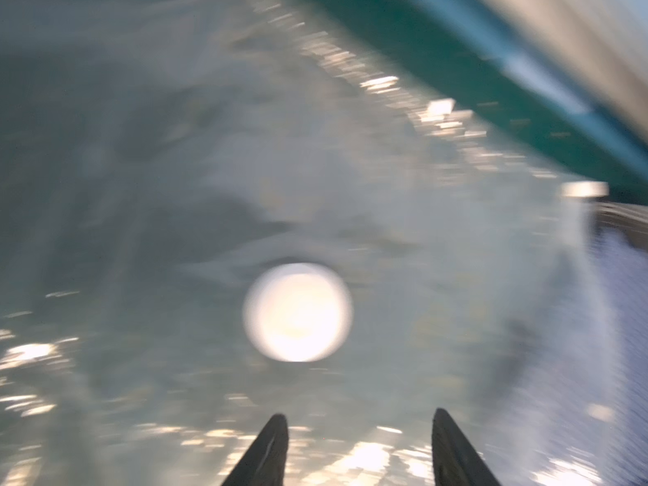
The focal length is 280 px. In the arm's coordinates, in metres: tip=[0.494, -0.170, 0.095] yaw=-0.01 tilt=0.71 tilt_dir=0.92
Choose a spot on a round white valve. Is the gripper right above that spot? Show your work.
Round white valve: at (298, 312)
Spot straight below the gripper: (305, 345)
Offset right in the picture ≈ -0.005 m
Offset up in the picture ≈ 0.018 m
Picture right, in the arm's axes = (cos(yaw), sin(yaw)) = (cos(-0.01), sin(-0.01)) = (1.000, -0.010)
Picture up, in the arm's axes = (-sin(yaw), cos(yaw)) = (0.010, 1.000)
Move = offset right · picture right + offset up · picture up = -0.005 · (1.000, -0.010) + 0.018 · (0.010, 1.000) = (-0.005, 0.018) m
Goal = tip + move = (0.494, -0.170) + (-0.005, 0.018) = (0.489, -0.152) m
Distance to move = √((-0.005)² + 0.018²) = 0.019 m
Lined up (within 0.02 m)? 0.019 < 0.02, so yes
